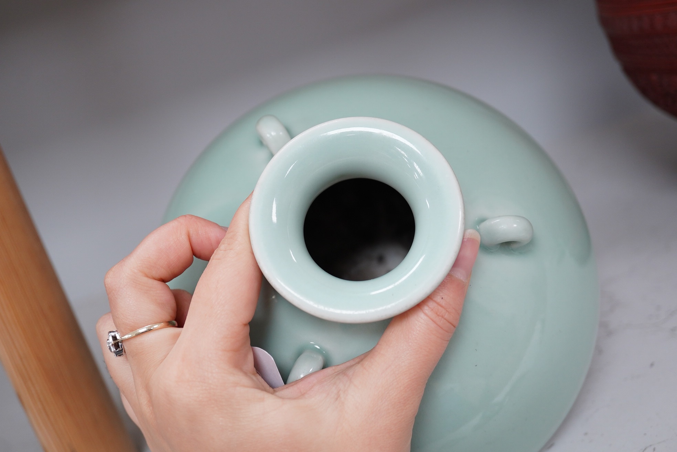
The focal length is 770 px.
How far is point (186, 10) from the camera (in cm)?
34.2
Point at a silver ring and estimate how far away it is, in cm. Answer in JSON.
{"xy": [118, 339], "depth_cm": 22.4}
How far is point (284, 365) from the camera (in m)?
0.225
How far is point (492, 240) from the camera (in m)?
0.221
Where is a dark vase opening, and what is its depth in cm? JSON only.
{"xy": [359, 229], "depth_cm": 26.2}
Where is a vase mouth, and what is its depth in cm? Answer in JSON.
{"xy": [338, 165], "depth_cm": 21.1}
